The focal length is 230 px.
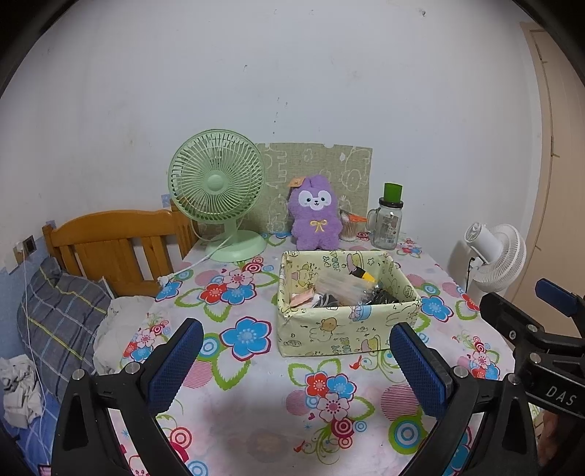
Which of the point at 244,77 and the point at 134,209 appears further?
the point at 134,209

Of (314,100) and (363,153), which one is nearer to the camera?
(314,100)

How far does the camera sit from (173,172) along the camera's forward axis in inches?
16.07

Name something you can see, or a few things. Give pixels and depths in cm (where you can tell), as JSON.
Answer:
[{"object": "flowered table", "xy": [256, 403], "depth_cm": 24.2}, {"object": "pillow", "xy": [62, 315]}, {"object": "green desk fan", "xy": [219, 194], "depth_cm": 44.2}, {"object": "pale yellow cartoon-print fabric box", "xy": [344, 326], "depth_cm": 27.1}, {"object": "purple plush toy", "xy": [315, 217], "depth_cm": 58.9}, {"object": "toothpick holder", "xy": [349, 227], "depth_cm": 65.3}]

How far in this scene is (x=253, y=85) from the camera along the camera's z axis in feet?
1.671

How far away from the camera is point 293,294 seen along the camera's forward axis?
1.393 feet

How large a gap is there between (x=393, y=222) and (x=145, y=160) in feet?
2.647

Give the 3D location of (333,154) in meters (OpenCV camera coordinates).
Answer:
(0.116, -0.307, 0.626)

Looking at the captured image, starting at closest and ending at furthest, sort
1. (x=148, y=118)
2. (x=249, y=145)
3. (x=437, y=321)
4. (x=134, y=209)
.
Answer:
(x=437, y=321)
(x=249, y=145)
(x=148, y=118)
(x=134, y=209)

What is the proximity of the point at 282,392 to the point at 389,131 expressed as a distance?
2.415ft

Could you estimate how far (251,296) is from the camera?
44.3 cm

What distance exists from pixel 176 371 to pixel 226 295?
0.379 meters

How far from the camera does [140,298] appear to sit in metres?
0.528

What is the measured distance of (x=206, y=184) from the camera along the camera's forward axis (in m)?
0.421

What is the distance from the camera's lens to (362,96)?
1.764ft

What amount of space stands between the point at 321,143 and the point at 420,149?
1.144ft

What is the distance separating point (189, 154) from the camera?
0.396 metres

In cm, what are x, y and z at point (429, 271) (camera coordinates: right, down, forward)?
(35.6, 3.9, 51.8)
